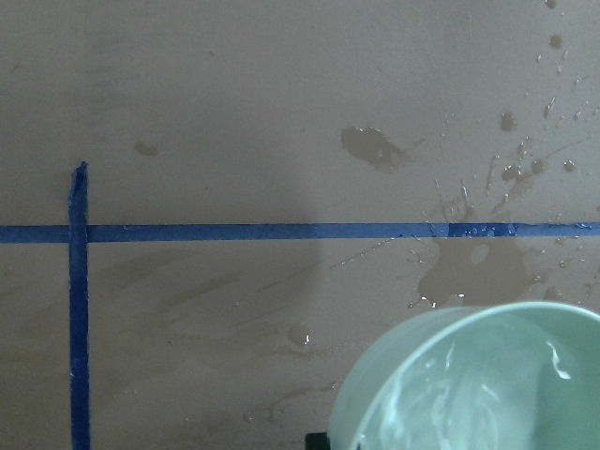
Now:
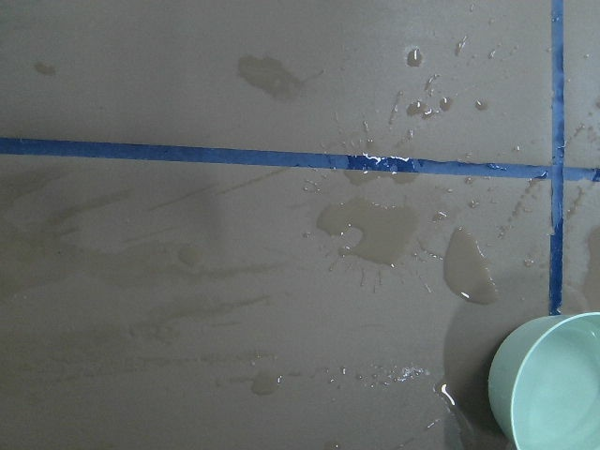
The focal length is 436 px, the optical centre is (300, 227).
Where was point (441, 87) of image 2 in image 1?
[532, 150]
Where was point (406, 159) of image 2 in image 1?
[502, 224]
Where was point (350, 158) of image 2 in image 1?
[450, 226]
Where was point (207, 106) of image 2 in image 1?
[312, 180]
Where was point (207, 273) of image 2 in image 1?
[317, 351]
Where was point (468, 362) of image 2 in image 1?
hidden
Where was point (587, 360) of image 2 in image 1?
out of view
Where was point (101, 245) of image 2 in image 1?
[212, 330]
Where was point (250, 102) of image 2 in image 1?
[354, 174]
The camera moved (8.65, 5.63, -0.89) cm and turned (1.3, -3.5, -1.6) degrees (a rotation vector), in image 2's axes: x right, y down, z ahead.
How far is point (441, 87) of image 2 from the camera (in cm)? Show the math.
In image 1: (532, 150)
Lens distortion: small
With the camera's turn undone = (532, 150) rotated by (-1.3, 3.5, 1.6) degrees = (568, 165)
Disparity in x = 568 − 441 = 127 px
Pixels from centre = 568 − 300 = 268 px
Depth = (focal length × move right − pixels from centre × move ahead) ÷ disparity = (436 × 8.65 − 268 × (-0.89)) ÷ 127 = (3771.4 − (-238.52)) ÷ 127 = 4009.92 ÷ 127 = 31.6 cm
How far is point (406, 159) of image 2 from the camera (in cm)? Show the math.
In image 1: (502, 224)
Lens distortion: small
With the camera's turn undone = (502, 224) rotated by (-1.3, 3.5, 1.6) degrees = (535, 240)
Disparity in x = 535 − 406 = 129 px
Pixels from centre = 535 − 300 = 235 px
Depth = (focal length × move right − pixels from centre × move ahead) ÷ disparity = (436 × 8.65 − 235 × (-0.89)) ÷ 129 = (3771.4 − (-209.15)) ÷ 129 = 3980.55 ÷ 129 = 30.9 cm
